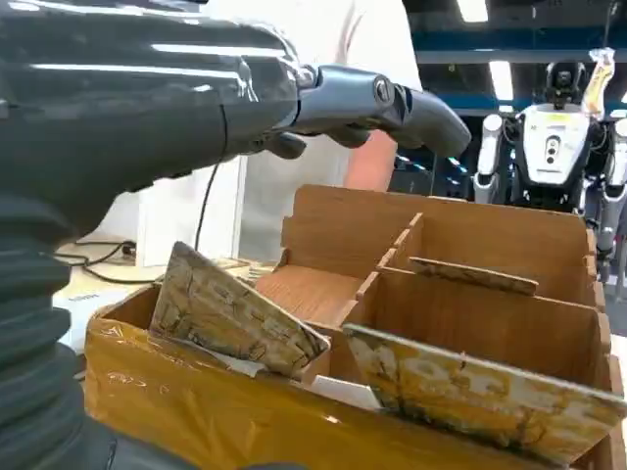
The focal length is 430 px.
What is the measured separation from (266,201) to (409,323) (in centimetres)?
71.2

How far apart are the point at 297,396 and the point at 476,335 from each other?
0.10m

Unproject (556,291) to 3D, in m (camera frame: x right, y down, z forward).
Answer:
(0.143, 0.033, 0.237)

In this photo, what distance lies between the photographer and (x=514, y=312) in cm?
18.3

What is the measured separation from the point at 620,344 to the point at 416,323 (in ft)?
1.43

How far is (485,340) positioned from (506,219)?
9.0cm

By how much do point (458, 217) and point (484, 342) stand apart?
9.4cm

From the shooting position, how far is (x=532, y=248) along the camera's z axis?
243 millimetres

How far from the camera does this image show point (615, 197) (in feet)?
5.70

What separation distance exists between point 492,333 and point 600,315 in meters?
0.04

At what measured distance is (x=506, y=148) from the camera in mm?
2019

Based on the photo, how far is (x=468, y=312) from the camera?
0.631ft

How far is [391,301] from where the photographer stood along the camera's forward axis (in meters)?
0.21

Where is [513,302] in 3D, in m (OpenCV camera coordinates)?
(0.089, 0.030, 0.182)

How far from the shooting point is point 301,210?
0.31m

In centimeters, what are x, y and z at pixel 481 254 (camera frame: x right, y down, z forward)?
(10.5, 1.2, 25.7)

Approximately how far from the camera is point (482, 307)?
18.9 cm

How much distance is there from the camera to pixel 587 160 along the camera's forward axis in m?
1.81
